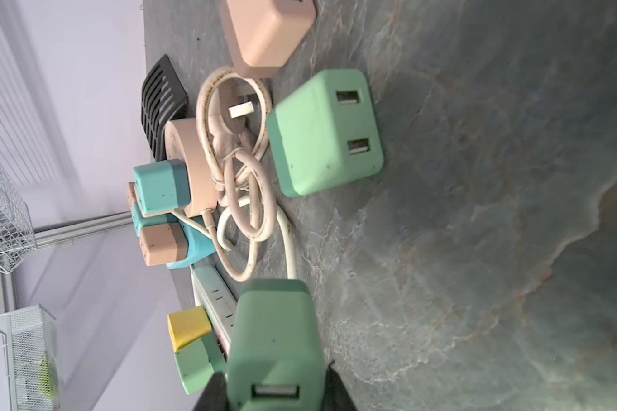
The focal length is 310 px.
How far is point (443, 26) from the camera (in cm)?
9.5
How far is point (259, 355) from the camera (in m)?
0.07
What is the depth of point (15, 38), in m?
0.42
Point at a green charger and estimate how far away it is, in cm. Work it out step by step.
Pixel: (272, 359)
Endpoints: (226, 378), (324, 386)
Size in pixels = sqrt((324 - 226)**2 + (386 - 378)**2) = 98 px
Actual size ~ 2.4 cm
Distance = focal length * actual size / size in pixels = 310 * 2.4 / 98 = 7.6 cm
